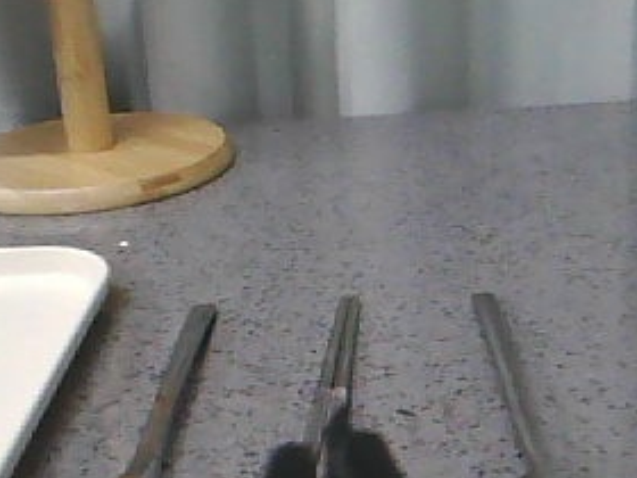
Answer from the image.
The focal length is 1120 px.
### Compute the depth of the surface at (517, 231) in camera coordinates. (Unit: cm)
47.9 cm

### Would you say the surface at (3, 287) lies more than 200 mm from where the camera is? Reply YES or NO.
YES

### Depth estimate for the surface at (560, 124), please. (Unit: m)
0.626 m

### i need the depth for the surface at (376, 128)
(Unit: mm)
640 mm

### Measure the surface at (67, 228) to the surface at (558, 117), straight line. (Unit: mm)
291 mm

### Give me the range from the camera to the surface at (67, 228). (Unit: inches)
20.1 in

